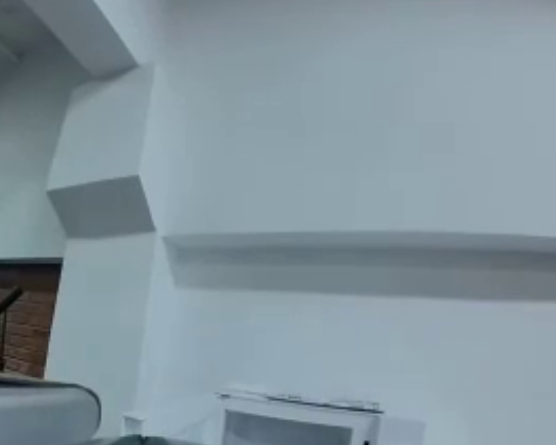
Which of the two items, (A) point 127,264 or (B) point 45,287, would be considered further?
(B) point 45,287

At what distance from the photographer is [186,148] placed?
116.4 cm

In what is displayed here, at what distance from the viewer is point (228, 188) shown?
3.519 feet

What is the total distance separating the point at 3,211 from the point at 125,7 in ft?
3.833

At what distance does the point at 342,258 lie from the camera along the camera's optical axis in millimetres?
1103

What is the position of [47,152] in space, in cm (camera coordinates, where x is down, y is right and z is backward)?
(-41.8, -113.9, -136.3)

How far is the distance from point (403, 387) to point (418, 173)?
63.0cm

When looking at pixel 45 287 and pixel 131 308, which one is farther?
pixel 45 287

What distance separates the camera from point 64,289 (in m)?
0.965

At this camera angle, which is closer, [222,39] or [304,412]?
[304,412]

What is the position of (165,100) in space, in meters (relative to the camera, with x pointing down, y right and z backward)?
(-0.476, -0.394, -1.149)

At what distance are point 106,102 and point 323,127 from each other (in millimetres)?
794

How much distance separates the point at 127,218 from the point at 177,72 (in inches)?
29.09

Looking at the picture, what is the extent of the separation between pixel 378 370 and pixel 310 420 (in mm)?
412

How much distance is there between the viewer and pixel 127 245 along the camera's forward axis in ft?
3.292

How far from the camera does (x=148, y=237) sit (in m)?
1.005

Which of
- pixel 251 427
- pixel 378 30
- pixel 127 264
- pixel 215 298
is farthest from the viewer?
pixel 378 30

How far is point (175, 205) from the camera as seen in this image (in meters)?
1.071

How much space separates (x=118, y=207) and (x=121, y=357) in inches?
19.85

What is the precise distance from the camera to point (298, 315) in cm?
104.1

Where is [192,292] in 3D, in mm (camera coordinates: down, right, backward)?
(247, -298, -1103)

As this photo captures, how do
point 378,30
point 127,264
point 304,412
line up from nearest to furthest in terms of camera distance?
point 304,412 → point 127,264 → point 378,30

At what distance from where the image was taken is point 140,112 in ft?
3.390
